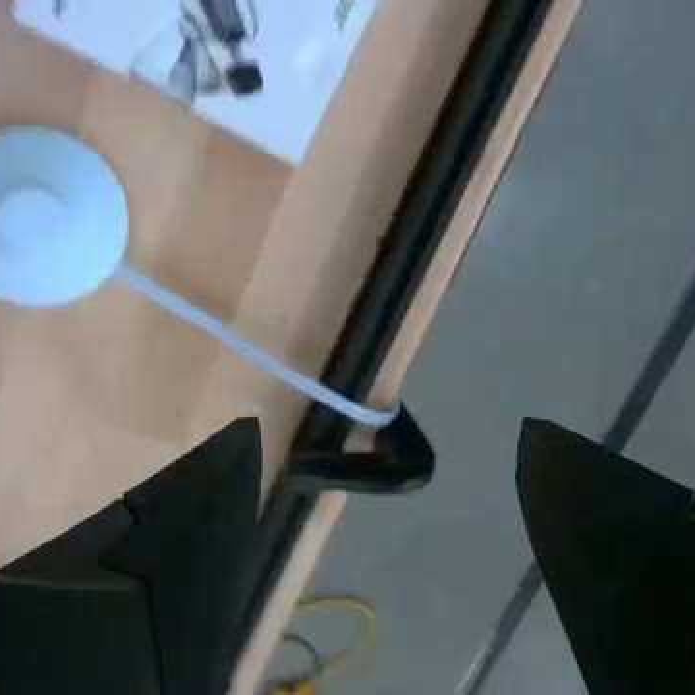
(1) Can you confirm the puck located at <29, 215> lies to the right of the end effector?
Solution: no
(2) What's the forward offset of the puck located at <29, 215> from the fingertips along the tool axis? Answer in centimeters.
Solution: 13.7 cm
